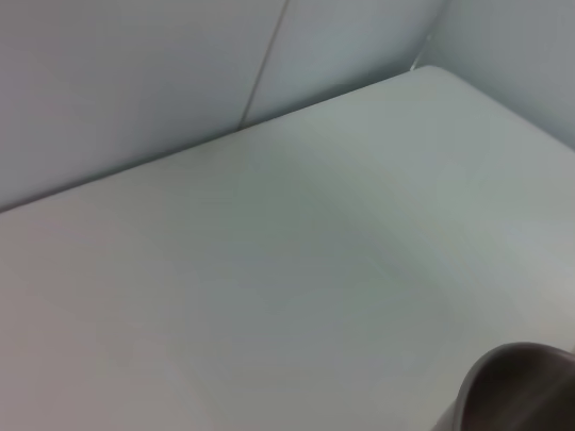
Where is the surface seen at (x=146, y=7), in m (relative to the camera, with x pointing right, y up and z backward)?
(-0.078, 0.115, -0.361)

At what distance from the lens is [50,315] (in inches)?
13.29

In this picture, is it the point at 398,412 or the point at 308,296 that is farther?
the point at 308,296

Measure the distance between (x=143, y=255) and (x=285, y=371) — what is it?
11.0 centimetres

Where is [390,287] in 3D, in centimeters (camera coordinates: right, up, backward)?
(7.1, -5.0, -44.8)

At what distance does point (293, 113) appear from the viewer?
585 millimetres

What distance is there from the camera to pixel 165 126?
0.451m

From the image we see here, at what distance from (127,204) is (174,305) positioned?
0.279 ft

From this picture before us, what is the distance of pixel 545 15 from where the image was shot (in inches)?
28.96

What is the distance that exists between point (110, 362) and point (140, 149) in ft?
0.548

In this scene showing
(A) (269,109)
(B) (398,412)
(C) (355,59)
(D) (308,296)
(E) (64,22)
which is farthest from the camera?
(C) (355,59)

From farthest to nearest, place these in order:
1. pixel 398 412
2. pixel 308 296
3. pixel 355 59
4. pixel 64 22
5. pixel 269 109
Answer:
pixel 355 59
pixel 269 109
pixel 308 296
pixel 398 412
pixel 64 22

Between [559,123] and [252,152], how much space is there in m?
0.432

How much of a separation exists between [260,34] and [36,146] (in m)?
0.188

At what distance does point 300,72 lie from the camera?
0.573 metres

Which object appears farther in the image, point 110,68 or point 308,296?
point 308,296

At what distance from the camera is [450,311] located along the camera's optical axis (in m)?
0.452

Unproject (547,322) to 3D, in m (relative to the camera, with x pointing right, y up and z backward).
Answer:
(0.191, -0.079, -0.480)

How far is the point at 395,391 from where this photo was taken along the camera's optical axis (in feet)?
1.244

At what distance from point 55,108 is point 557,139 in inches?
23.34

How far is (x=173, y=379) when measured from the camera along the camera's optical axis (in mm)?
333

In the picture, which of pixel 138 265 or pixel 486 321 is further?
pixel 486 321

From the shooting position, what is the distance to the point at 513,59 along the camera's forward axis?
772 mm
